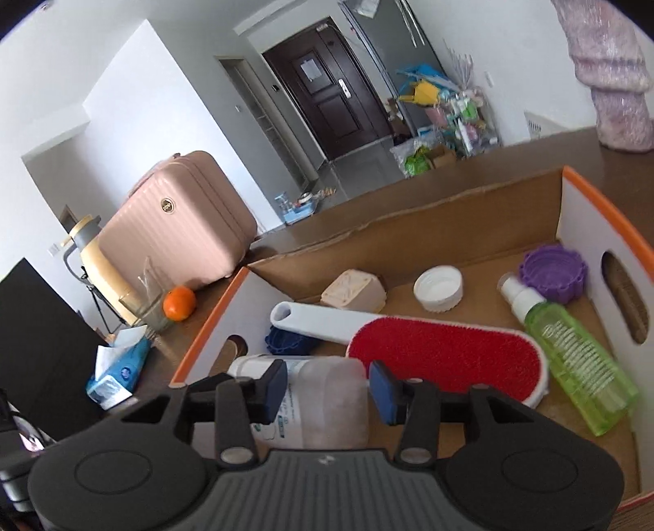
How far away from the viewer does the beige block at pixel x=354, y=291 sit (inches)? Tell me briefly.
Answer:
Close to 9.8 inches.
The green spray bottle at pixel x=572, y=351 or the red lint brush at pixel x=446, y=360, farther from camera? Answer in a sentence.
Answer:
That would be the red lint brush.
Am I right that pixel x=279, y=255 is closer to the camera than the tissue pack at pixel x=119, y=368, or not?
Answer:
Yes
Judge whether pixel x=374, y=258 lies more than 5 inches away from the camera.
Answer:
Yes
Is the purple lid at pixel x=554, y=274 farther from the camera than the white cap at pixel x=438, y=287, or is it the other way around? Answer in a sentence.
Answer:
It's the white cap.
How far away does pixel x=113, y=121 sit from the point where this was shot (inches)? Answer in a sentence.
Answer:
It's about 85.8 inches away.
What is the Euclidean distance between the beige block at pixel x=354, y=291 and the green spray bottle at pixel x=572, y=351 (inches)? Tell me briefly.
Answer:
Around 6.8 inches.
